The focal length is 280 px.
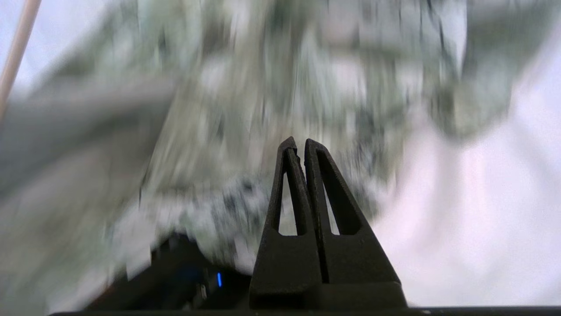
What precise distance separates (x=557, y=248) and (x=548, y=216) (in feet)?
0.115

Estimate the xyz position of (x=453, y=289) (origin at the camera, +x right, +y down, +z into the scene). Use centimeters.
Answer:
(17.5, 13.1, 27.9)

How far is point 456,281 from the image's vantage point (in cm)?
27.6

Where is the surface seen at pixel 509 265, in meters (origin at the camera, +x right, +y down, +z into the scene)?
(0.210, 0.097, 0.254)

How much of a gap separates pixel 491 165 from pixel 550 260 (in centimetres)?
10.7

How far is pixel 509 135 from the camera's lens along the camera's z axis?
0.210 m

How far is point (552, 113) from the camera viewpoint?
192 millimetres

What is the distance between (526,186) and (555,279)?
103mm

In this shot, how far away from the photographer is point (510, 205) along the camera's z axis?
0.231 m

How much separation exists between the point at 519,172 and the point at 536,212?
4.1 centimetres

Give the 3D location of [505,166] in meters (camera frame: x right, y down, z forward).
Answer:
(0.178, 0.005, 0.219)

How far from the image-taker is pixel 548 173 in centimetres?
20.8

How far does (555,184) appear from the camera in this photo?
0.689 feet

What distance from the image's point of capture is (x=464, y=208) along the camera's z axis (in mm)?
248

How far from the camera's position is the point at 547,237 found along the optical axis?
231 millimetres

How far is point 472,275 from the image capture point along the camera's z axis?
10.62 inches

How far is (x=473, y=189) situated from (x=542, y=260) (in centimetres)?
9.0
